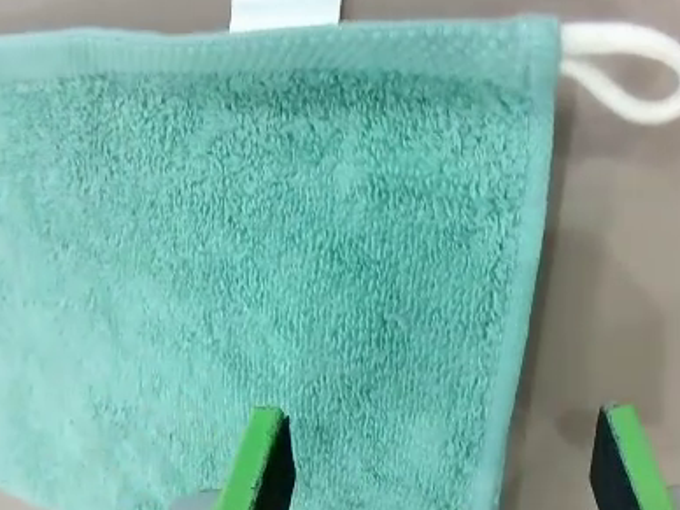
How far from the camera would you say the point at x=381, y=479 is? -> ~6.2 inches
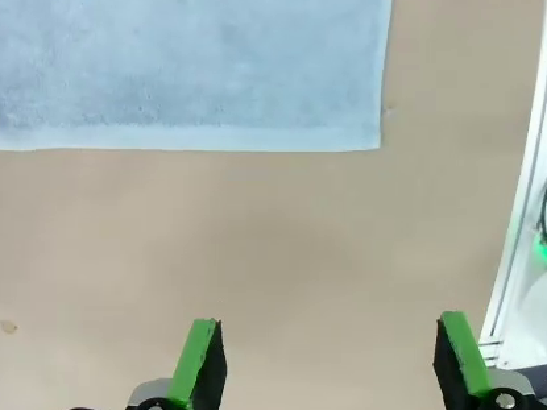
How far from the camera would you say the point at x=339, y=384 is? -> ~18.8 inches
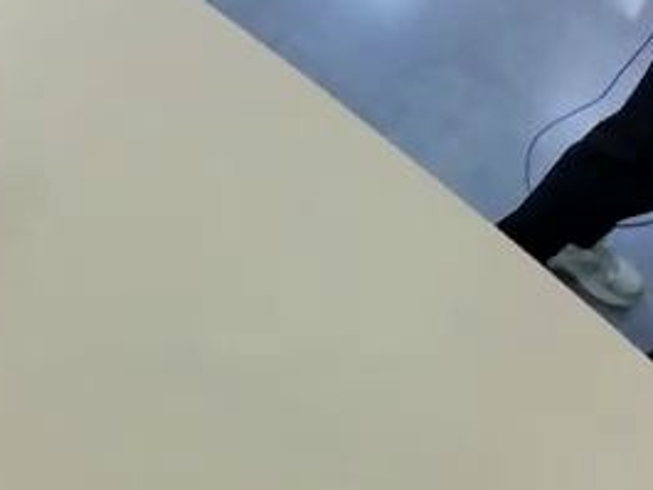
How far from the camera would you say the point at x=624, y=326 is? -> ~80.0 inches
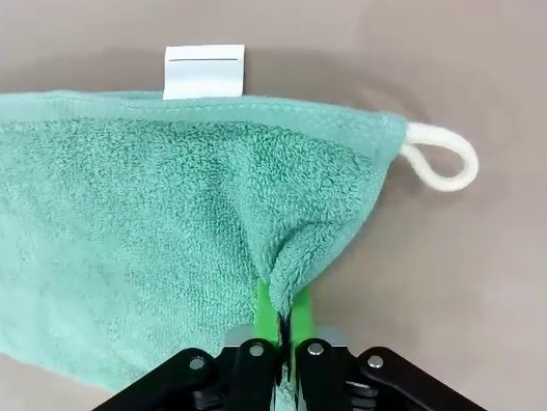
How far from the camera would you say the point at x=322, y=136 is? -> ~4.6 inches
